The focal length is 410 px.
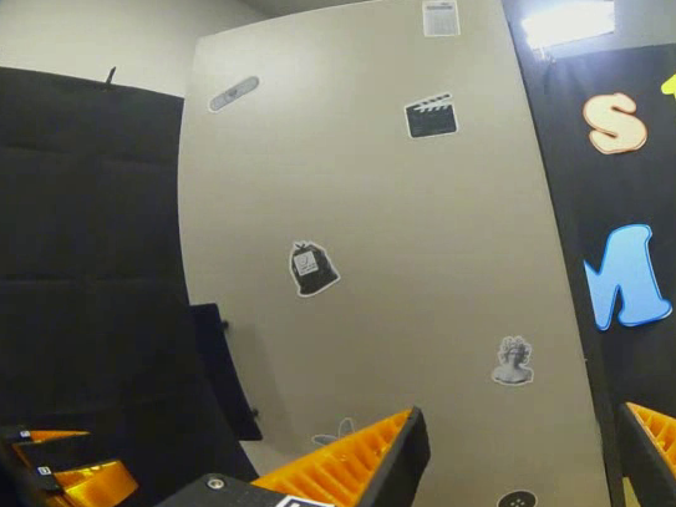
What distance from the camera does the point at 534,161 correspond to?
1.058ft

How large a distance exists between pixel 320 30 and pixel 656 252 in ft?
3.01

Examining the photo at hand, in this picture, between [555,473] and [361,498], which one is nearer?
[361,498]

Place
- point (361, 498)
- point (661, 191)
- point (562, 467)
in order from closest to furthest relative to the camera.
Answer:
point (361, 498), point (562, 467), point (661, 191)

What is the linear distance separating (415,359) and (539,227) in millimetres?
180

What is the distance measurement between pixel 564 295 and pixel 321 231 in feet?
0.77

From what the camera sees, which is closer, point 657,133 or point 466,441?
point 466,441

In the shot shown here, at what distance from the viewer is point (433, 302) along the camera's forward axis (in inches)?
13.61

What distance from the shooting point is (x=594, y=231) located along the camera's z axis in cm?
85.0

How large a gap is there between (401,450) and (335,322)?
250 millimetres

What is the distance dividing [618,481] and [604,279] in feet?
2.16

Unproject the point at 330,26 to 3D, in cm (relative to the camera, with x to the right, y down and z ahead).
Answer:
(-3.7, -28.1, 38.9)

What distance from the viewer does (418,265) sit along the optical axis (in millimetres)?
350

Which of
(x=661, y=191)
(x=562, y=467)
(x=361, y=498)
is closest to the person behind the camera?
(x=361, y=498)

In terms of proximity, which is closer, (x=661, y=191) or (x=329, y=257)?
(x=329, y=257)

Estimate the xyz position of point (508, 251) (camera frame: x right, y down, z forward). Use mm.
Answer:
(150, -2, 327)

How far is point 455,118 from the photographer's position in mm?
345

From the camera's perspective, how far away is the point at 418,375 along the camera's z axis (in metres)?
0.35

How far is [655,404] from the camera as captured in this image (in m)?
0.62

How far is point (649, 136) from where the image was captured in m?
0.84

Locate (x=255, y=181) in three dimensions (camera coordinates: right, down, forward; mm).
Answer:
(-88, -78, 396)

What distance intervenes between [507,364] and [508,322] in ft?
0.15

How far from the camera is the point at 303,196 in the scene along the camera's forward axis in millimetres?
381
